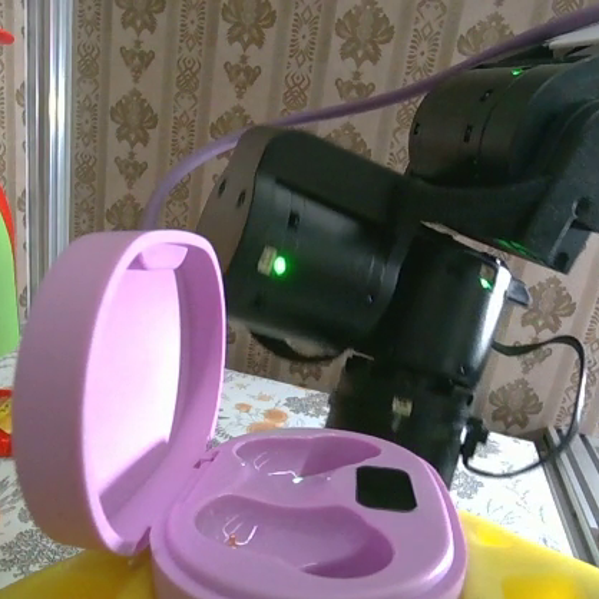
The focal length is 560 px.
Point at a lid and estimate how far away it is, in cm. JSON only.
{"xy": [121, 354], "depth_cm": 9.0}
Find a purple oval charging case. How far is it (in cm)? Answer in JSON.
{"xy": [308, 558], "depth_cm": 7.4}
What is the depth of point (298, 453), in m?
0.100
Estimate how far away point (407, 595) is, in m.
0.063
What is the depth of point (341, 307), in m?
0.190
